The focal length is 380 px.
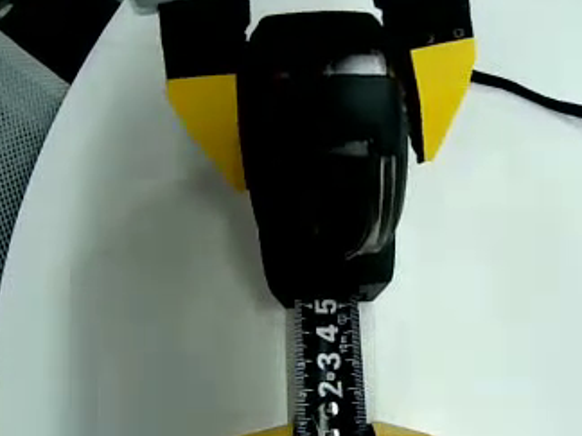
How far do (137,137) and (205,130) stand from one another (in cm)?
10.4

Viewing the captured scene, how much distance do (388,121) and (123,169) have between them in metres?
0.15

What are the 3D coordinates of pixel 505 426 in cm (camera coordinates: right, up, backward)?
(7.9, -7.8, -11.0)

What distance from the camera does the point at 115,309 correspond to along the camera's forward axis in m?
0.15

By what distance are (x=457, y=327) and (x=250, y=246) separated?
0.09 metres

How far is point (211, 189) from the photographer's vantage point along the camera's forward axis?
0.577ft

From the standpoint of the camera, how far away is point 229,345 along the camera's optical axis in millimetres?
140

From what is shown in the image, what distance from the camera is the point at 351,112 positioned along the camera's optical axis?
90 mm

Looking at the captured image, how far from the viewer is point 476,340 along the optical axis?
0.13m

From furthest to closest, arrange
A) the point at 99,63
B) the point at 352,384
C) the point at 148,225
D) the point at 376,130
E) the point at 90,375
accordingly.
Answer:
1. the point at 99,63
2. the point at 148,225
3. the point at 90,375
4. the point at 352,384
5. the point at 376,130

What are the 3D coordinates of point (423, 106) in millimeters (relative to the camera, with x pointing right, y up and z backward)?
(40, 35, -110)

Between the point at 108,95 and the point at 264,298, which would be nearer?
the point at 264,298

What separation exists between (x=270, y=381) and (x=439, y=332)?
67mm

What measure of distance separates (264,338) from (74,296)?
0.10 meters

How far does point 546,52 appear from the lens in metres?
0.21

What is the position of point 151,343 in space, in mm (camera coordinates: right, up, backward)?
(-59, -50, -143)

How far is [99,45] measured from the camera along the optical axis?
268 millimetres

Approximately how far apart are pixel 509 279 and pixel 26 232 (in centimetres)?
25.0

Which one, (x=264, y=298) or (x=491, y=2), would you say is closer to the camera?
(x=264, y=298)

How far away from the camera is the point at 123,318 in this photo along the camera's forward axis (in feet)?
0.49

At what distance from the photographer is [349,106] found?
0.09m

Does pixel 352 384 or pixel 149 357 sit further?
pixel 149 357

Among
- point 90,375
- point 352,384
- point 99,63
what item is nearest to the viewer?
point 352,384
